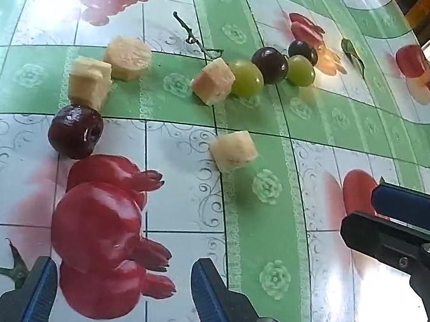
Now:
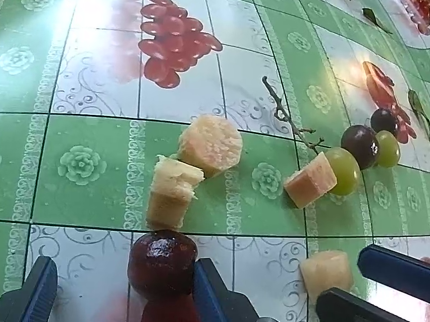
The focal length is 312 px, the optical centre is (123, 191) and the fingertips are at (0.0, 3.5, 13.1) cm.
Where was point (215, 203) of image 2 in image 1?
[131, 97]
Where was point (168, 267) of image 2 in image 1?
[79, 127]
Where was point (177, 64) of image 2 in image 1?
[109, 11]
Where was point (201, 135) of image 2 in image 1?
[116, 48]
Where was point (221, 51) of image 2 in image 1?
[147, 1]
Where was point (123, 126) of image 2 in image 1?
[63, 50]
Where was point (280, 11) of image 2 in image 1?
out of view
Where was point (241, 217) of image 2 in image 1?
[152, 108]
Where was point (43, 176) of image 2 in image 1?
[2, 84]
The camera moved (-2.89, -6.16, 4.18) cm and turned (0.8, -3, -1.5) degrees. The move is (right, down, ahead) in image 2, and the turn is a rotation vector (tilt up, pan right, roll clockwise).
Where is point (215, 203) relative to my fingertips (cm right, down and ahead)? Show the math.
Match in image 1: (131, 97)
Lens distortion: small
Corrected for the turn = (131, 97) rotated by (-0.8, 3, 1.5) degrees = (150, 102)
Parallax in y = 102 - 203 = -101 px
Pixels from centre = 102 - 191 = -89 px
Depth = (focal length * move down - pixels from centre * move ahead) / parallax = (312 * (-6.16) - (-89) * 4.18) / (-101) = (-1921.92 - (-372.02)) / (-101) = -1549.9 / (-101) = 15.3 cm
Right of the camera: about 4.7 cm
Down from the camera: about 0.6 cm
From the fingertips = (right, down, depth) - fingertips = (4.7, 0.6, 15.3) - (0.0, 3.5, 13.1) = (4.7, -2.9, 2.2) cm
Between the fingers? no
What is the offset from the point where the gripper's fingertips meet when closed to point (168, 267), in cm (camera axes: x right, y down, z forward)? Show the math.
Match in image 1: (79, 127)
Lens distortion: small
Corrected for the turn = (79, 127) rotated by (-0.8, 3, 1.5) degrees = (97, 131)
Parallax in y = 131 - 267 = -136 px
Pixels from centre = 131 - 191 = -60 px
Depth = (focal length * move down - pixels from centre * move ahead) / parallax = (312 * (-6.16) - (-60) * 4.18) / (-136) = (-1921.92 - (-250.8)) / (-136) = -1671.12 / (-136) = 12.3 cm
Right of the camera: about 1.9 cm
Down from the camera: about 3.1 cm
From the fingertips = (right, down, depth) - fingertips = (1.9, 3.1, 12.3) - (0.0, 3.5, 13.1) = (1.9, -0.4, -0.8) cm
Between the fingers? yes
